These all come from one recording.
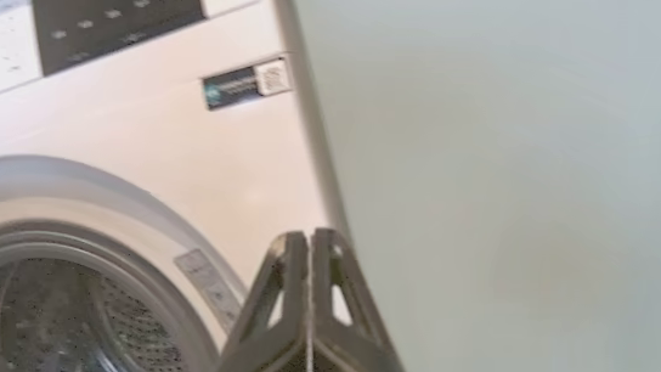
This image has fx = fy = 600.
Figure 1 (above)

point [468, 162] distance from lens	38 cm
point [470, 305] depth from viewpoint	40 cm
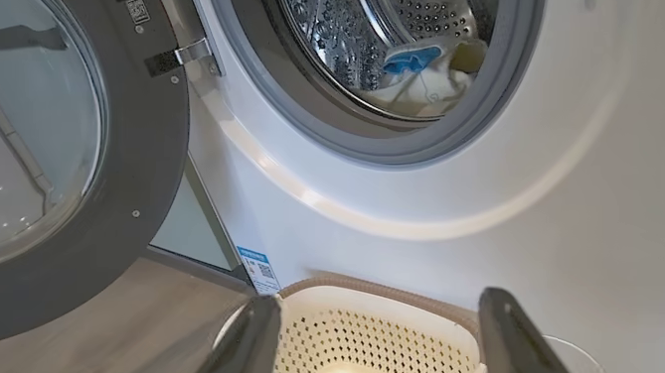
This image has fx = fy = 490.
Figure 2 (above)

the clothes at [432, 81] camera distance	56 cm
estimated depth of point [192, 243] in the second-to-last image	45 cm
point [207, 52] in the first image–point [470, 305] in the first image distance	25 cm
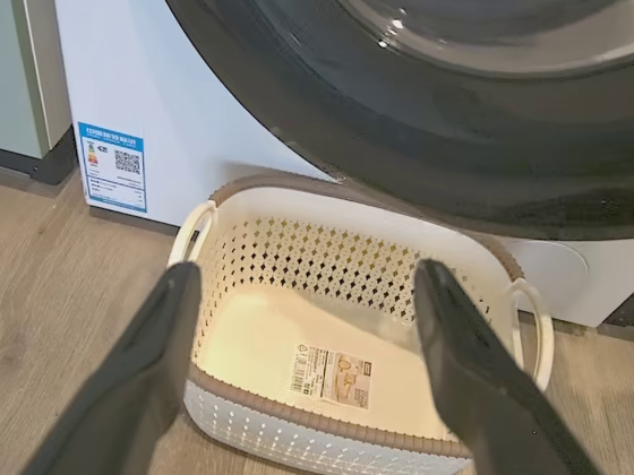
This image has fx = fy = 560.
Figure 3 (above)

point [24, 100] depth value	51 cm
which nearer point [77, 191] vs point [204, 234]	point [204, 234]
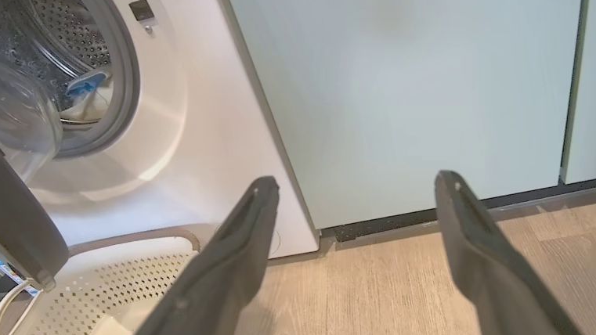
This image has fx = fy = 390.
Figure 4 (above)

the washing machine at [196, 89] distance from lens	50 cm
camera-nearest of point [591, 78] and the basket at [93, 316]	point [591, 78]
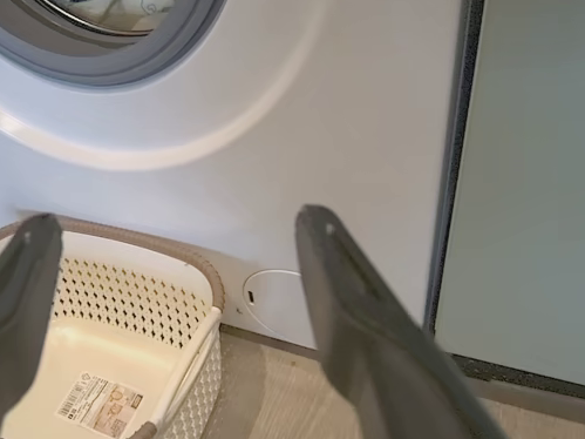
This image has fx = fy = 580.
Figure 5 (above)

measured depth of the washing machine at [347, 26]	34 cm
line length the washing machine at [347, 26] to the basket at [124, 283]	38 cm
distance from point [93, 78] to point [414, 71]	26 cm
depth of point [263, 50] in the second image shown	52 cm
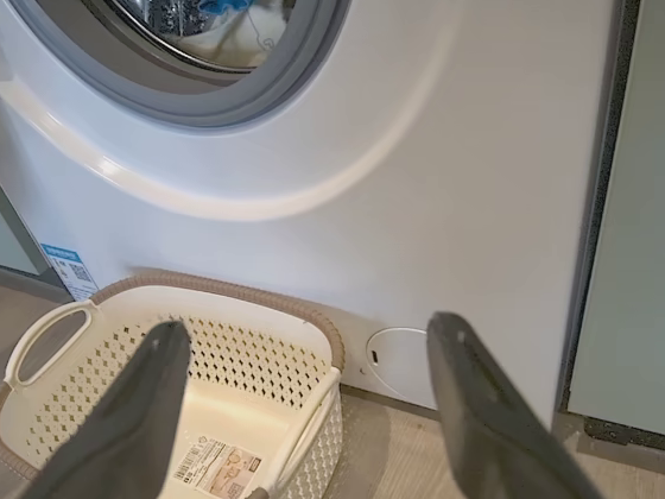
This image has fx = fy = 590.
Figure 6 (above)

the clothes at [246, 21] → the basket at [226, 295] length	25 cm
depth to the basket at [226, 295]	55 cm
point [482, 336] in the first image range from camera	40 cm
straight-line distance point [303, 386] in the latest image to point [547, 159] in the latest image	33 cm
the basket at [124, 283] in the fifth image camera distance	59 cm
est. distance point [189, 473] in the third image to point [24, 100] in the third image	37 cm
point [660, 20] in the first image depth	34 cm
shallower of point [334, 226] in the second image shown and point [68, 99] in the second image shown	point [68, 99] in the second image shown
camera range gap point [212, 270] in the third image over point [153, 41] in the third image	9 cm
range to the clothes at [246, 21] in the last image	53 cm
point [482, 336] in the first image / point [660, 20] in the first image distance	22 cm
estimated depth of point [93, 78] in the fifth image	45 cm
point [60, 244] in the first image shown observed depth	48 cm
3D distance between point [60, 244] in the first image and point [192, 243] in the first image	12 cm
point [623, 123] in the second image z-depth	30 cm
